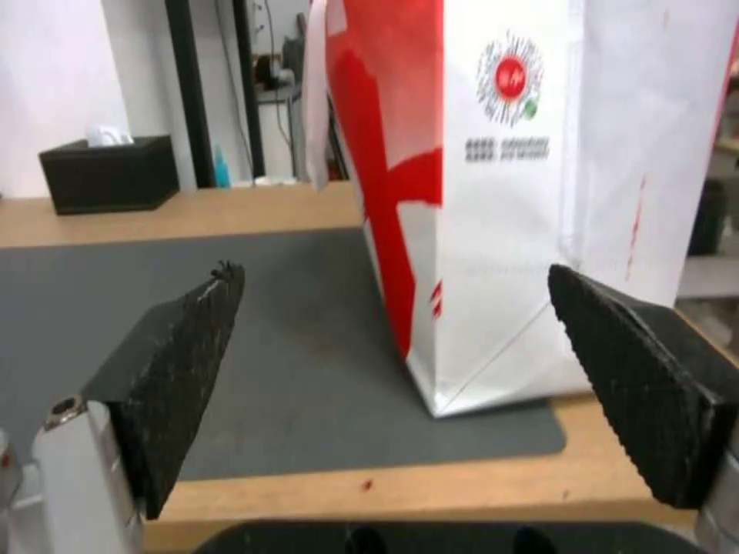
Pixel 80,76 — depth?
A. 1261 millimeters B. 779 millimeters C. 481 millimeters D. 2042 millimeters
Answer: B
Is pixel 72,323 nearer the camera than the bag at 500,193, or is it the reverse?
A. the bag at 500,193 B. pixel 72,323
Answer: A
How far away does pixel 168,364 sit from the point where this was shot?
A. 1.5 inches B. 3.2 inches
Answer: B
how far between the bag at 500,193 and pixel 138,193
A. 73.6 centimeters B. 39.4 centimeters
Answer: A
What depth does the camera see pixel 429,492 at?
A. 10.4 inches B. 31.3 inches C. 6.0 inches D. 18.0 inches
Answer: A
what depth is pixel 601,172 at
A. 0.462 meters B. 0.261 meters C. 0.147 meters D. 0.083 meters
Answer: B
